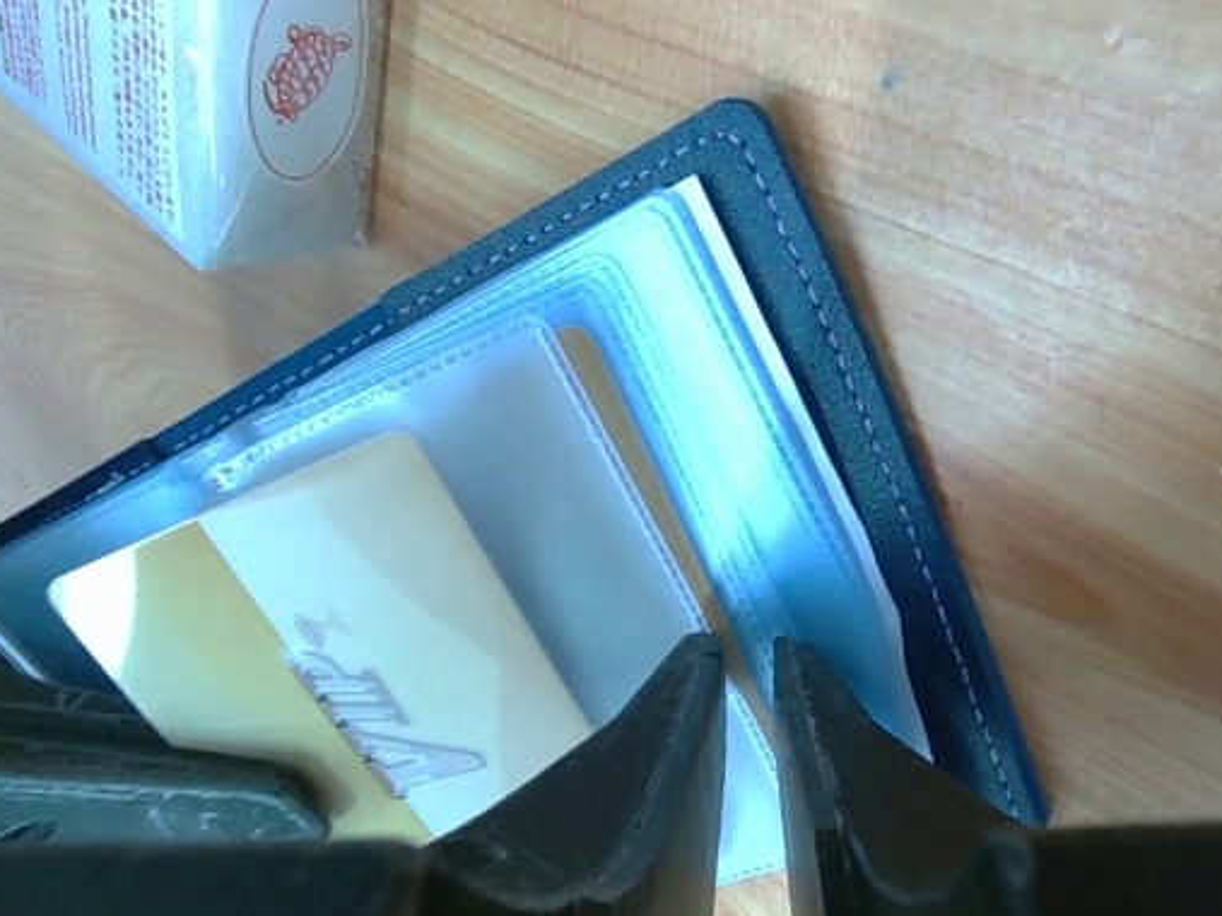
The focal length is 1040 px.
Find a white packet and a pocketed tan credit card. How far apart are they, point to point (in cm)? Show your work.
White packet: at (191, 68), depth ≈ 14.2 cm
Pocketed tan credit card: at (304, 630), depth ≈ 13.8 cm
Offset in the image plane ≈ 8.0 cm
Depth offset = 14.2 − 13.8 = 0.4 cm
Total distance = √(offset in the image plane² + depth offset²) = √(8.0² + 0.4²) = 8.0 cm
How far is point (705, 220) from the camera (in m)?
0.125
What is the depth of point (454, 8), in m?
0.148
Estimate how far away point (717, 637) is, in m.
0.140
